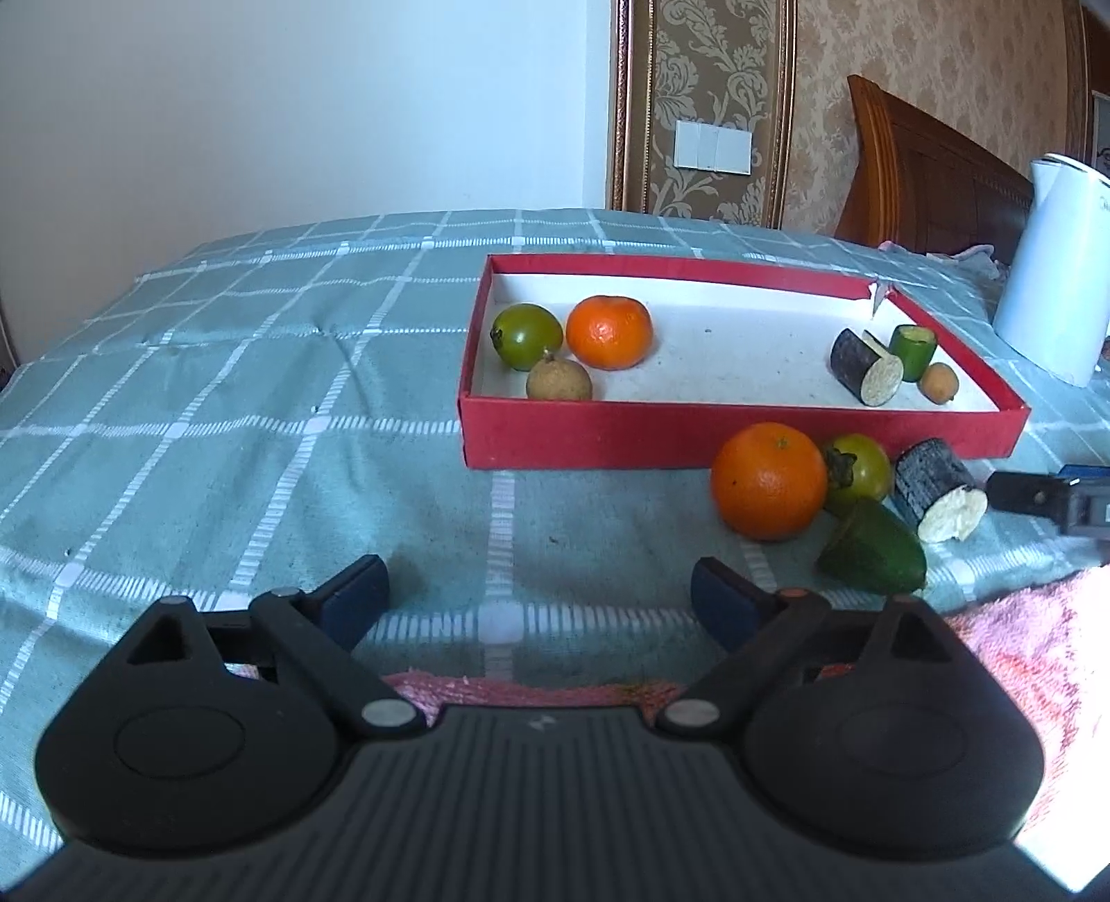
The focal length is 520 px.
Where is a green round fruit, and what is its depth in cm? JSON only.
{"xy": [526, 335], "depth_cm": 24.9}
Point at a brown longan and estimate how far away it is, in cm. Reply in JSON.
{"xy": [558, 377], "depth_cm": 21.6}
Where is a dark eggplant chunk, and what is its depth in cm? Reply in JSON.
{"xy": [865, 355], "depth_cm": 23.9}
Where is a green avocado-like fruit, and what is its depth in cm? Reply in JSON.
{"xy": [875, 554], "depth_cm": 14.1}
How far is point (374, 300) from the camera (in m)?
0.357
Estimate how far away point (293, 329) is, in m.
0.318
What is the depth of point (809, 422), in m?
0.186
